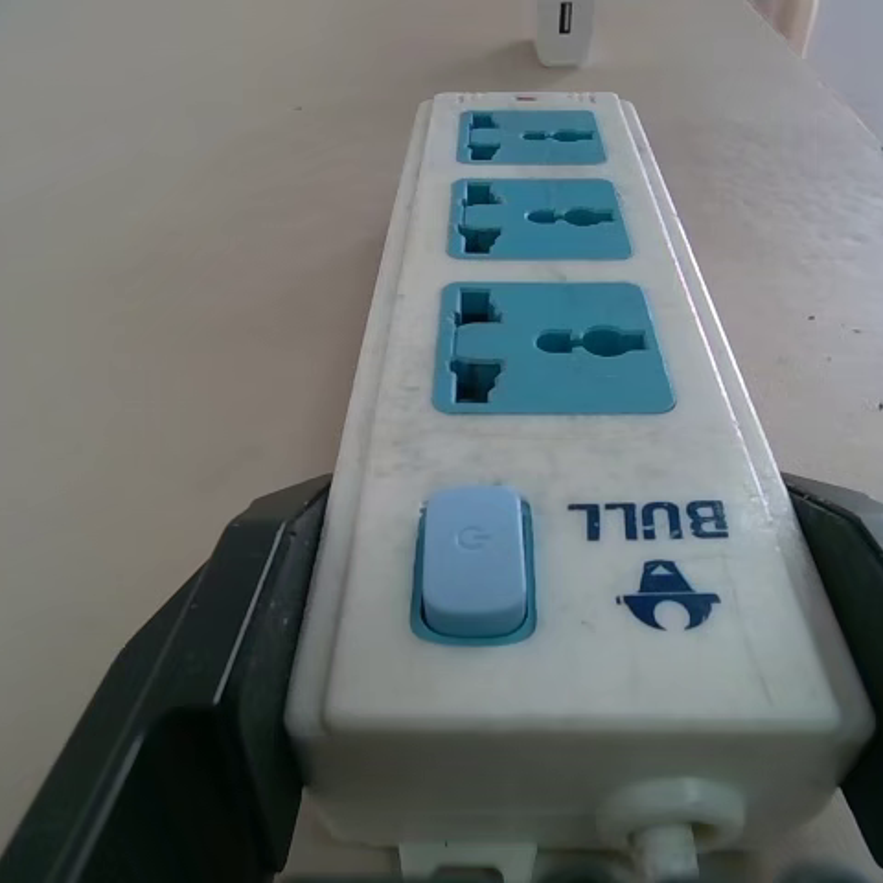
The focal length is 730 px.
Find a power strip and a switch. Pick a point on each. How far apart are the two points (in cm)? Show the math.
Power strip: pixel (574, 644), depth ~ 7.2 cm
Switch: pixel (475, 580), depth ~ 7.4 cm
Offset in the image plane ~ 1.2 cm
Depth offset = 7.4 - 7.2 = 0.2 cm
Straight-line distance = sqrt(offset in the image plane**2 + depth offset**2) = sqrt(1.2**2 + 0.2**2) = 1.2 cm
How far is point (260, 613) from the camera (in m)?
0.067
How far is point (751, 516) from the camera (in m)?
0.083
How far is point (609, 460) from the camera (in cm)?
9.0
